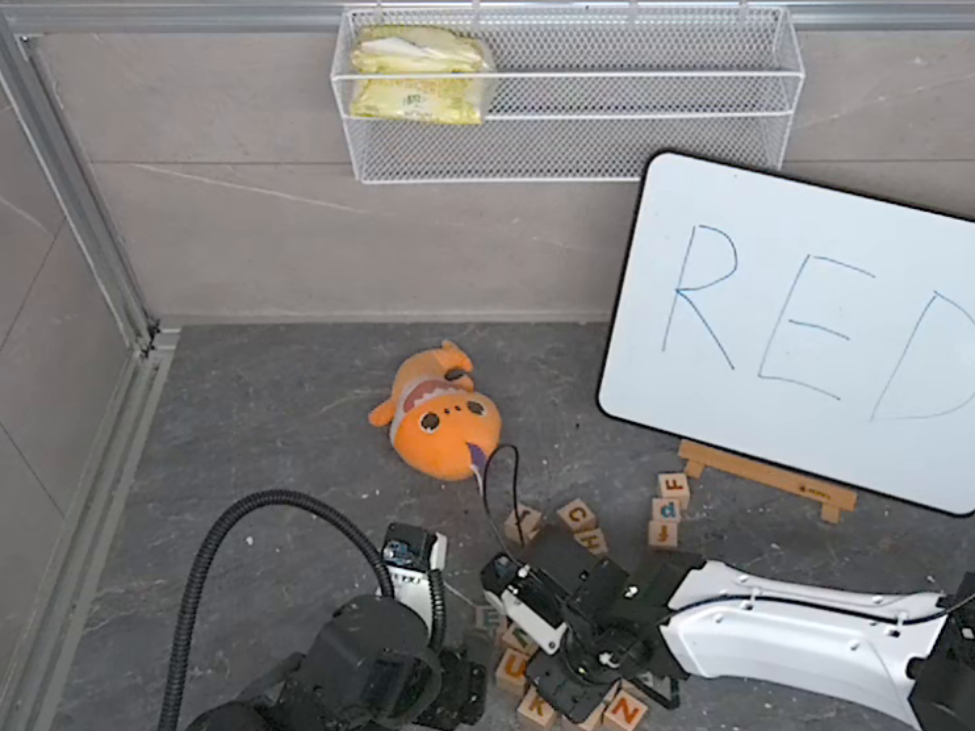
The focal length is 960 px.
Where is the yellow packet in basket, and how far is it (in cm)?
(430, 76), 89.4 cm
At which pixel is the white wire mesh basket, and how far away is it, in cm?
(476, 88), 89.4 cm
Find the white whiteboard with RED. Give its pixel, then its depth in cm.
(761, 317), 97.3 cm
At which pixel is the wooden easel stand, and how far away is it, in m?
(833, 500), 1.014 m
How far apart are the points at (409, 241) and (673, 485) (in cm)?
44.5
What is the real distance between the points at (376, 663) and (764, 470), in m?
0.566
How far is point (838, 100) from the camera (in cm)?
102.2
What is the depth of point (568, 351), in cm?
121.2
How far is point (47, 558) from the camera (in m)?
1.074
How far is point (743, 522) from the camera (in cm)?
104.9
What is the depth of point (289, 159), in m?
1.080
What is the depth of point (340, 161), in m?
0.943
